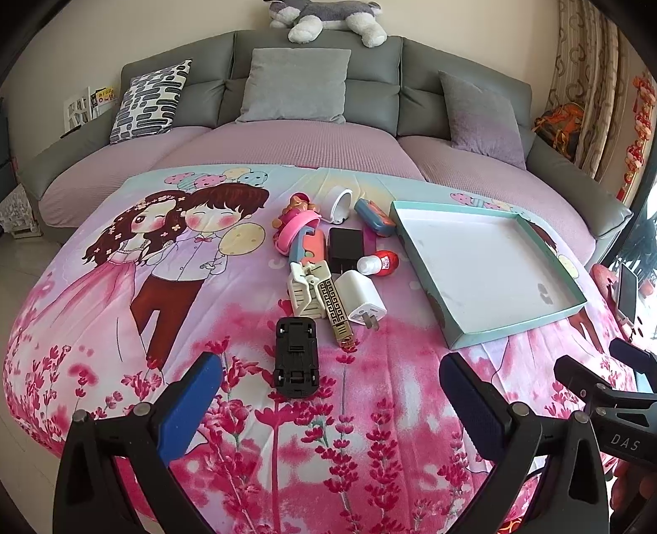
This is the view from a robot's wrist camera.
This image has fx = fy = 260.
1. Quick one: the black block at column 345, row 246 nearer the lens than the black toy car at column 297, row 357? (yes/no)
No.
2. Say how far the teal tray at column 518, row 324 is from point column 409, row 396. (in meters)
About 0.149 m.
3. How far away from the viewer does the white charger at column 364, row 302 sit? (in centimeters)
About 22.4 cm.
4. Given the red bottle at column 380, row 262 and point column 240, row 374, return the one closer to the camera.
Point column 240, row 374.
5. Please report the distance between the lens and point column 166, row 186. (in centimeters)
About 41.5 cm.
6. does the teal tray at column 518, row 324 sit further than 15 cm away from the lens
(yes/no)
Yes.
